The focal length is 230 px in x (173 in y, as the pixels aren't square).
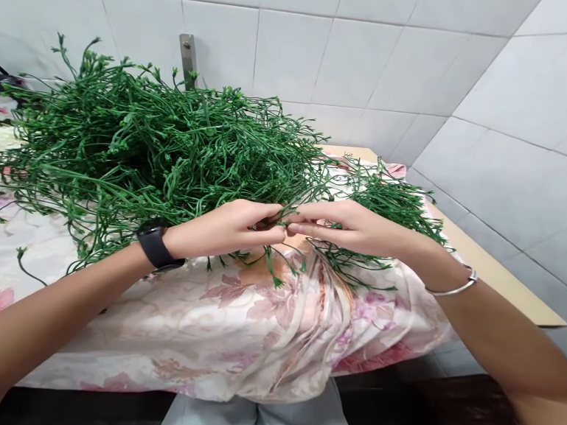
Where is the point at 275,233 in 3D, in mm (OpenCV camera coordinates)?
(-8, 25, 212)

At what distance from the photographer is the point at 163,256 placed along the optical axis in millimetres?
171

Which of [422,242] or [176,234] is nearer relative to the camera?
[176,234]

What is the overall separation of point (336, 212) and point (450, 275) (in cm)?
11.7

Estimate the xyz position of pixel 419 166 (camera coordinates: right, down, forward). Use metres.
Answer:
(0.426, -0.194, 0.781)

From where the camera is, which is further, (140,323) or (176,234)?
(140,323)

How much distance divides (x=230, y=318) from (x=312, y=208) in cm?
15.7

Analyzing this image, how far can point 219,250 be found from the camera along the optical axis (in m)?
0.18

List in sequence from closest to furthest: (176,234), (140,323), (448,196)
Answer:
(176,234) < (140,323) < (448,196)

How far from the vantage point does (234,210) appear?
0.20m

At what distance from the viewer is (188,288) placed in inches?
9.04

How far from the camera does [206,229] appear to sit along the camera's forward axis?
0.18 meters

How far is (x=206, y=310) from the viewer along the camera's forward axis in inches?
8.40

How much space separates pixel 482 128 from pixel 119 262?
796mm

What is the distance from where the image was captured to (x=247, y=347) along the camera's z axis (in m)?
0.24

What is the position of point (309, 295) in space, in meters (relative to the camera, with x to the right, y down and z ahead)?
(0.025, 0.114, 0.242)

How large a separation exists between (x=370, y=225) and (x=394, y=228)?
0.02 meters

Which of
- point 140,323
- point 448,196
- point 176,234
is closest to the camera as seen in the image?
point 176,234

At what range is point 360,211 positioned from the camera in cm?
21.0

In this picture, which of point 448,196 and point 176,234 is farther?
point 448,196

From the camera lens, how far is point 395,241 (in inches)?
8.03

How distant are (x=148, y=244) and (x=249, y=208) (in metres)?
0.09

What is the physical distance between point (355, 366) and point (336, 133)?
2.270 feet
